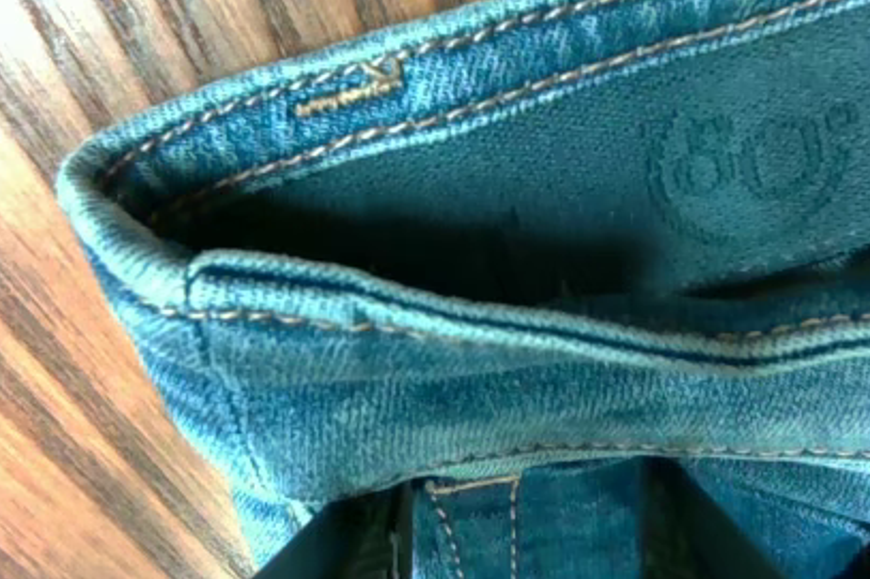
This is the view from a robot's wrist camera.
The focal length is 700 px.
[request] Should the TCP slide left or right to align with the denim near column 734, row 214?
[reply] Right
